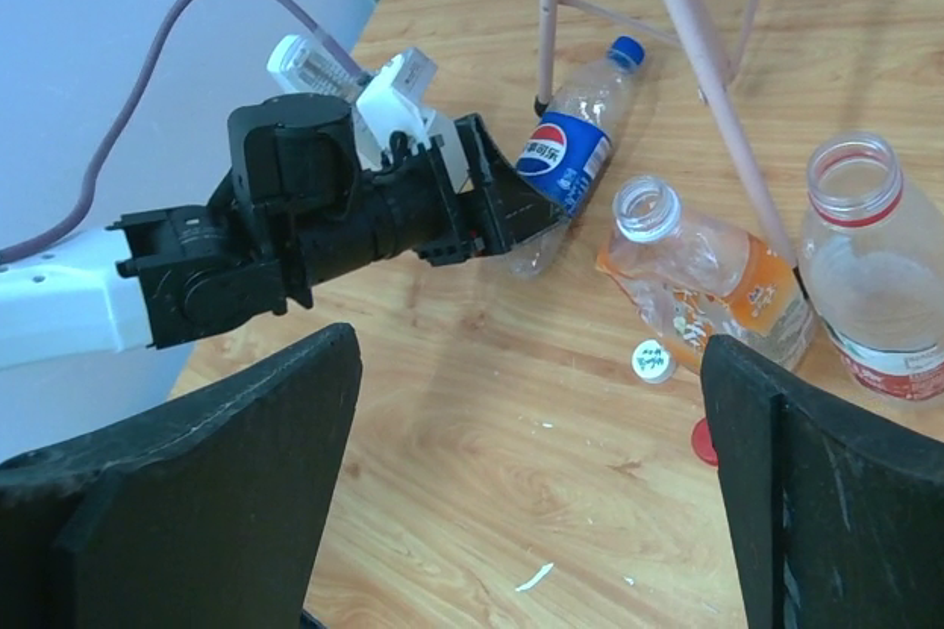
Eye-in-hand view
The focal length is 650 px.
How far forward until the jaws are level with the white cap? In m, please.
0.164 m

Which way is the white cap, left or right of the gripper jaws?
right

